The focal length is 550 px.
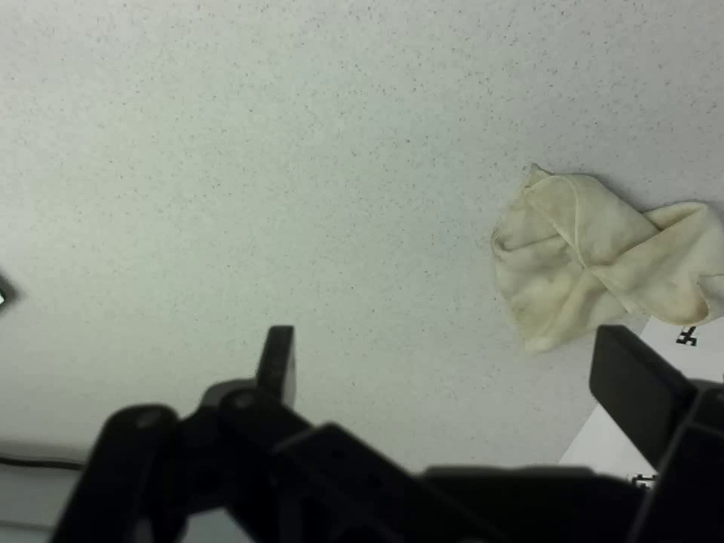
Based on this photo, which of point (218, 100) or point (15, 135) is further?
point (15, 135)

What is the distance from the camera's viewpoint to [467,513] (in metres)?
0.077

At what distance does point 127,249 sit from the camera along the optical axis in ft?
1.937

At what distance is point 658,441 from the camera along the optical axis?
0.435ft

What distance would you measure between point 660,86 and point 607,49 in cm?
5.0

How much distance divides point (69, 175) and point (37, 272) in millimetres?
149

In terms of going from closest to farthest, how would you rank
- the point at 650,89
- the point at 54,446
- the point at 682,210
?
the point at 650,89, the point at 682,210, the point at 54,446

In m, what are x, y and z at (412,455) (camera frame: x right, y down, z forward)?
(0.062, 0.228, 0.690)

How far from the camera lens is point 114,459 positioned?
9.4 cm

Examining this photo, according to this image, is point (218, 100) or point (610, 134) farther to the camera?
point (218, 100)

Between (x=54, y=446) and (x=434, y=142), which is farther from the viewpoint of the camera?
(x=54, y=446)

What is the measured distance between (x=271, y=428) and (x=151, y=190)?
0.497 meters

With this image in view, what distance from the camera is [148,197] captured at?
0.553 meters

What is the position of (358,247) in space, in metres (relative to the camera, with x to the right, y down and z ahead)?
(-0.004, -0.023, 0.547)

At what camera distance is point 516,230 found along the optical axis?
0.507 metres

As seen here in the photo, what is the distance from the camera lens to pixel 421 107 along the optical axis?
46.7 cm

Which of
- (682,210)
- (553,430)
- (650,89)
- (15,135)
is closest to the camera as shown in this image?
(650,89)

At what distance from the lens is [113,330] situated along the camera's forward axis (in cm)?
65.8

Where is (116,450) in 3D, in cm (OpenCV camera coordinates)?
(-4.4, 3.2, 9.7)

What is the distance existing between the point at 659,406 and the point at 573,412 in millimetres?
525

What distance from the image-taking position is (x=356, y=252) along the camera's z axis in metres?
0.551

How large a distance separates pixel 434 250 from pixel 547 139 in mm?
140

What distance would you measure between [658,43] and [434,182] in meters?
0.194
